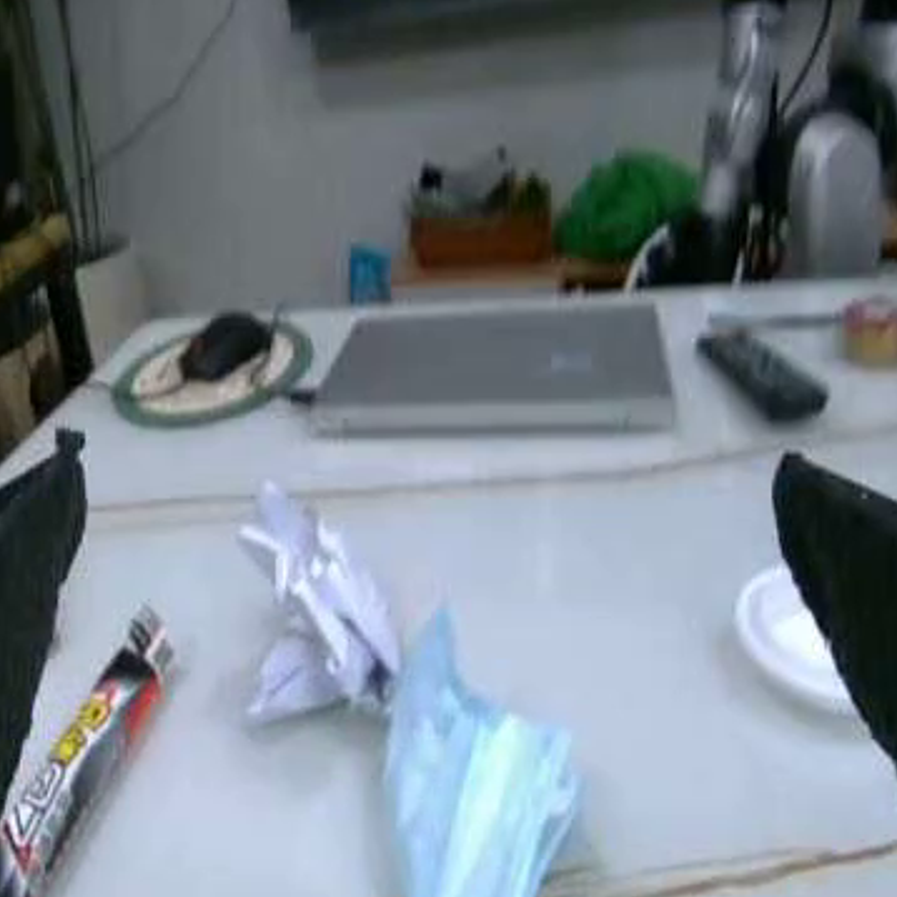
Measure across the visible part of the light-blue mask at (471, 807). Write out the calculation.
Actual span ≈ 8.2 cm
Opposite edges: (388, 796), (569, 822)
Span in the image = √((569 - 388)² + (822 - 796)²) = 183 px
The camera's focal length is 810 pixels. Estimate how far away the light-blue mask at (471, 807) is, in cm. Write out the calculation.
Depth = focal length × actual span / span in the image = 810 × 8.2 / 183 = 36.3 cm
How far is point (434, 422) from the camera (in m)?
0.702
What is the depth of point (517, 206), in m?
2.259
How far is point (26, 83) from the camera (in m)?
2.450
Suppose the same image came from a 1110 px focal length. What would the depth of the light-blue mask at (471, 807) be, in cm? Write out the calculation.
Depth = focal length × actual span / span in the image = 1110 × 8.2 / 183 = 49.7 cm
